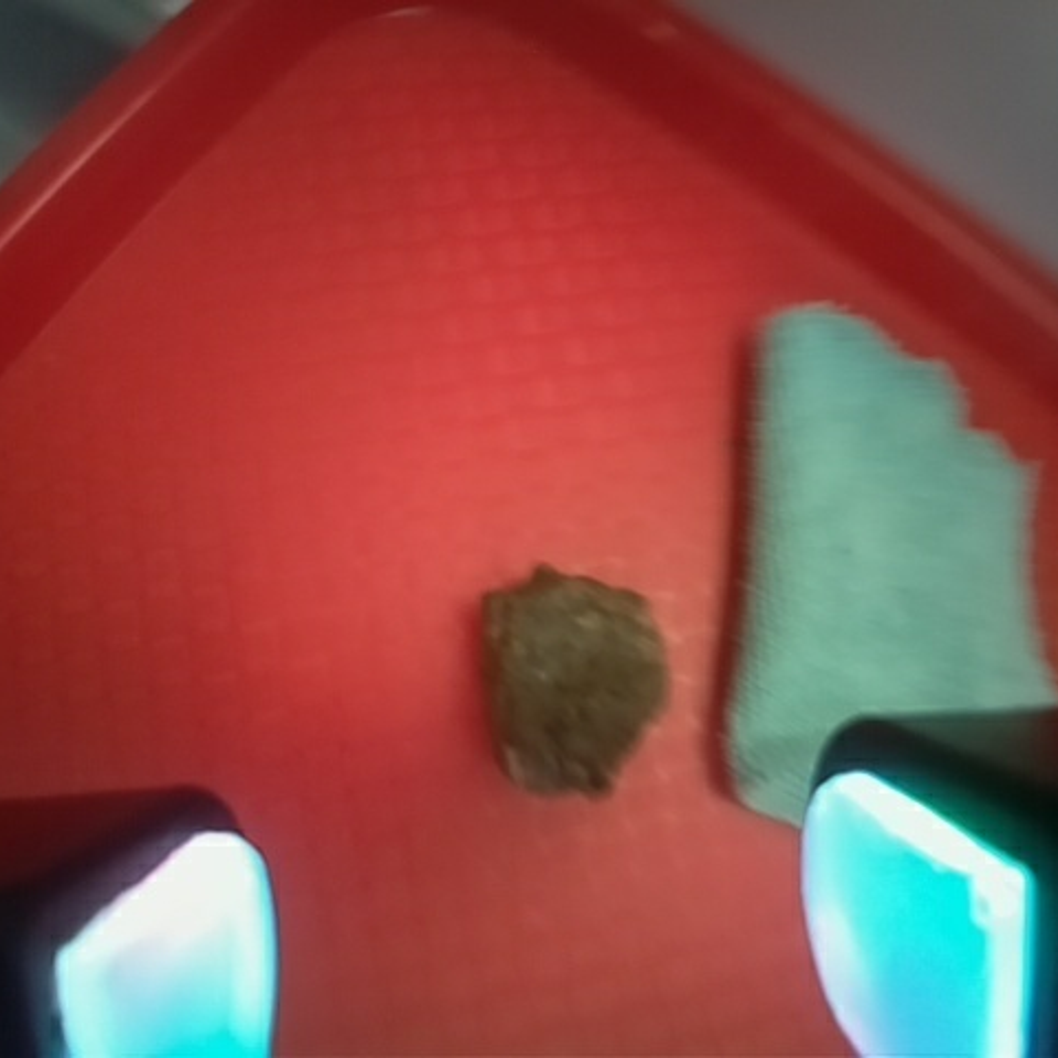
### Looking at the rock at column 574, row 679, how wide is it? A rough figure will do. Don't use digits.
Three centimetres

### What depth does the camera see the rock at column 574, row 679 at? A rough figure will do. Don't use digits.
Twelve centimetres

